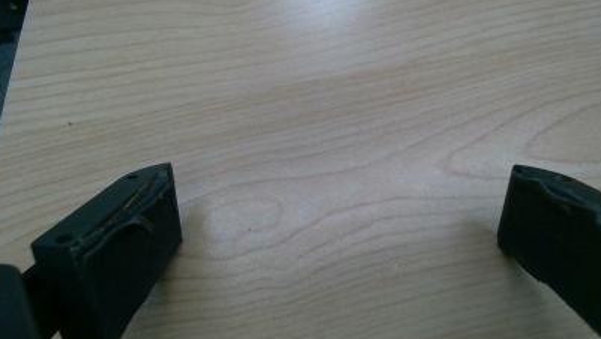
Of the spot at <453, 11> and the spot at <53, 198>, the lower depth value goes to the spot at <53, 198>.
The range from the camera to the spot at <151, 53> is 13.6 centimeters.
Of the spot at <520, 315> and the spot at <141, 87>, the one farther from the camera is the spot at <141, 87>.
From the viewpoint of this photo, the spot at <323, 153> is 11.3 centimeters away.
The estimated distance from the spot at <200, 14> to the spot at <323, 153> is 8.9 centimeters.
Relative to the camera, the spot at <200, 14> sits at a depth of 14.6 centimeters.
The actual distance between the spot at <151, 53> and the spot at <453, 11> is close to 13.1 centimeters.
